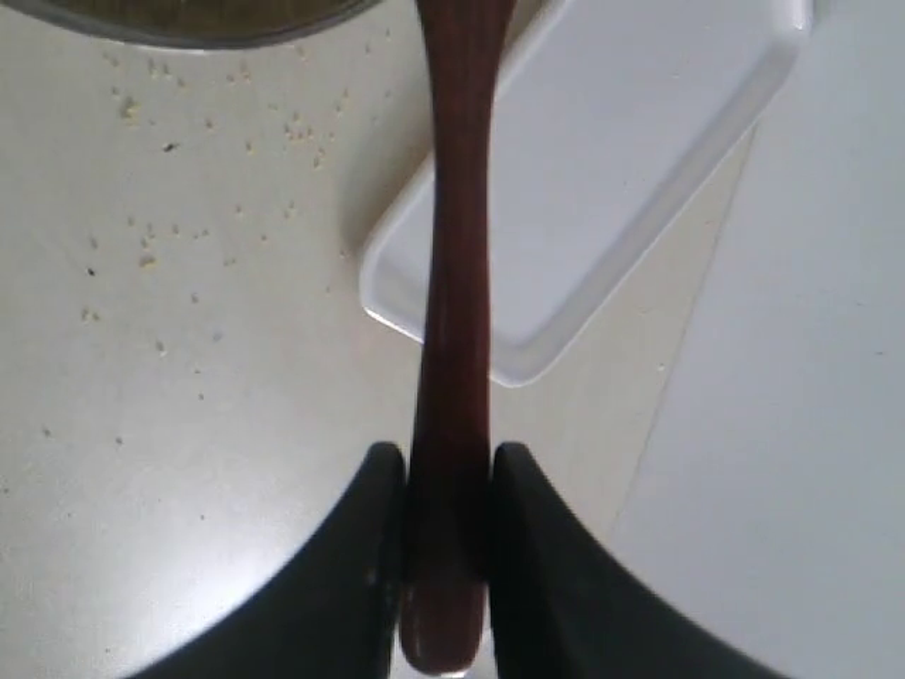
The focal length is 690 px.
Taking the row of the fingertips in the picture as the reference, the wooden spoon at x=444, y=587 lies below it.
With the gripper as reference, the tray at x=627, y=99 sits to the right.
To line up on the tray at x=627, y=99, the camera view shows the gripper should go up.
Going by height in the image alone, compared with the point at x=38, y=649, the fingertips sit higher.
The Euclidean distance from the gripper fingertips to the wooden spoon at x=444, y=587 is 0.7 in.
